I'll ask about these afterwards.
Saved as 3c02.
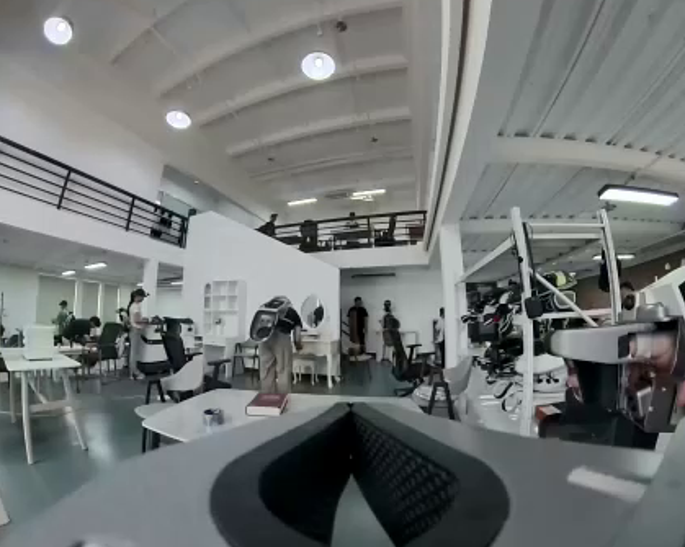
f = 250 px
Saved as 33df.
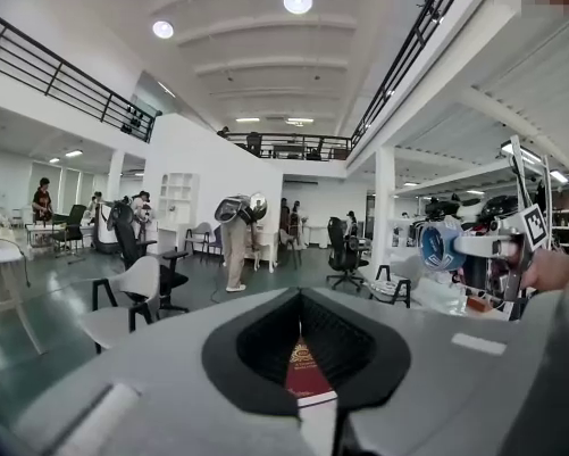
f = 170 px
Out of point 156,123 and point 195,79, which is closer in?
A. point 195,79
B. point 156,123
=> B
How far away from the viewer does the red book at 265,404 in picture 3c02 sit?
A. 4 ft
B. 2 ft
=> A
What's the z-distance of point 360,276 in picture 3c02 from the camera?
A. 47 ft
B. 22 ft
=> B
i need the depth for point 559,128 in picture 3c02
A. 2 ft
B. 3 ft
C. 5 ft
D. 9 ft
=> C
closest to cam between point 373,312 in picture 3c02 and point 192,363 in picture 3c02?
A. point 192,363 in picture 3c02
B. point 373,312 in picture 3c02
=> A
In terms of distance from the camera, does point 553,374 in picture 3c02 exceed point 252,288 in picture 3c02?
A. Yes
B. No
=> B
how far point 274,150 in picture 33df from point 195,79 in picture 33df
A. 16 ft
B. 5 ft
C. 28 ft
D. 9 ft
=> A
